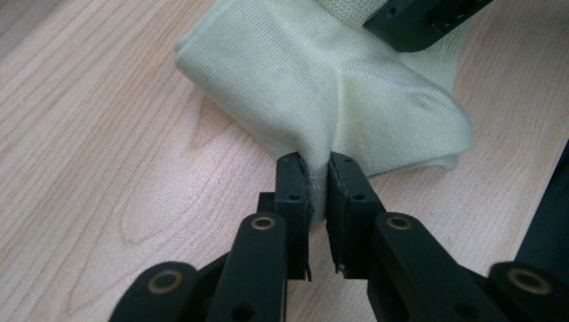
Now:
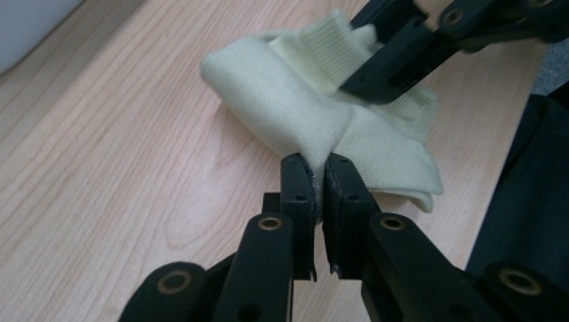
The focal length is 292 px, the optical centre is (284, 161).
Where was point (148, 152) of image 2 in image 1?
[108, 124]
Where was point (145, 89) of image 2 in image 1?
[113, 50]
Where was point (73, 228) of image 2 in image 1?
[5, 211]
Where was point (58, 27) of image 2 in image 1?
out of view
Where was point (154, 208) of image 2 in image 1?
[109, 193]
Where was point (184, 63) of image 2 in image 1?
[163, 24]
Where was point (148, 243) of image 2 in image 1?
[97, 235]
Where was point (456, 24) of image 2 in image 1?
moved
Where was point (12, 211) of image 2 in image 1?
out of view
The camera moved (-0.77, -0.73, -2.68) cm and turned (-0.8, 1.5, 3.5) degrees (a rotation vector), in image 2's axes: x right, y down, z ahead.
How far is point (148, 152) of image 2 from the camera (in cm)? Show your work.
Same point in image 1: (108, 124)
Lens distortion: small
Without the rotation = (108, 124) rotated by (0.8, -1.5, -3.5) degrees = (95, 130)
Disparity in x = 95 - 148 = -53 px
Pixels from centre = 95 - 284 = -189 px
Depth = (focal length * move right - pixels from centre * move ahead) / disparity = (292 * (-0.77) - (-189) * (-2.68)) / (-53) = (-224.84 - 506.52) / (-53) = -731.36 / (-53) = 13.8 cm
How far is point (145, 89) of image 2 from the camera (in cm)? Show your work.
Same point in image 1: (113, 50)
Lens distortion: small
Without the rotation = (113, 50) rotated by (0.8, -1.5, -3.5) degrees = (95, 55)
Disparity in x = 95 - 145 = -50 px
Pixels from centre = 95 - 284 = -189 px
Depth = (focal length * move right - pixels from centre * move ahead) / disparity = (292 * (-0.77) - (-189) * (-2.68)) / (-50) = (-224.84 - 506.52) / (-50) = -731.36 / (-50) = 14.6 cm
